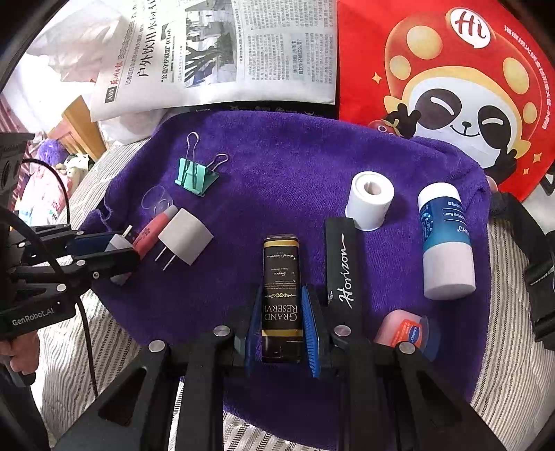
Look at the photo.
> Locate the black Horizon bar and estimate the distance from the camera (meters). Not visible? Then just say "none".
(342, 260), 0.122 m
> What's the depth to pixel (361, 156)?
0.161 m
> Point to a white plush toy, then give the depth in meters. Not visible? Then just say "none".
none
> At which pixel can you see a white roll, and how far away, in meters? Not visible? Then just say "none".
(369, 200), 0.120 m
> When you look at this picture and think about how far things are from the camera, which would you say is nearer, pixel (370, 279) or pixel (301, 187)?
Pixel (370, 279)
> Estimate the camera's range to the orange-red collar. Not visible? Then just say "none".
none
